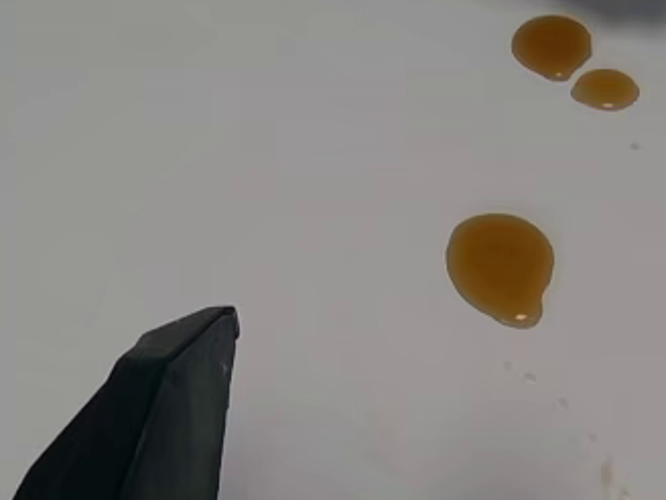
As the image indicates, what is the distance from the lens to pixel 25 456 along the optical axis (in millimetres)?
223

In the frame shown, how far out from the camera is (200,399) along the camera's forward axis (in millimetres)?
109

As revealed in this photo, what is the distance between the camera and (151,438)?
0.303 ft

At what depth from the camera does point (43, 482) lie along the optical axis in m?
0.085

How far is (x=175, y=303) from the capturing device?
253mm
